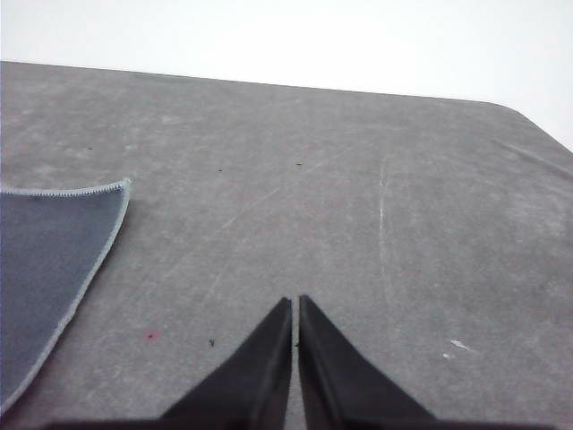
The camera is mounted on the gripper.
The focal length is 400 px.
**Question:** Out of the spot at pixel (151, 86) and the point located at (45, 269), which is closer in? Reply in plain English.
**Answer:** That's the point located at (45, 269).

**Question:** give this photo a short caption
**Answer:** dark mat on a worn grey tabletop

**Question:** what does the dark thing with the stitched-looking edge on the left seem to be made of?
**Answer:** it looks like it's made of fabric.

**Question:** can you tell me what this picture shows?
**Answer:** it shows a mostly bare, scuffed grey surface with a dark, light-edged piece of fabric at the left, a dark gripper at the bottom and a plain pale background.

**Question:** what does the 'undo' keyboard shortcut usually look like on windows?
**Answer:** ctrl + z

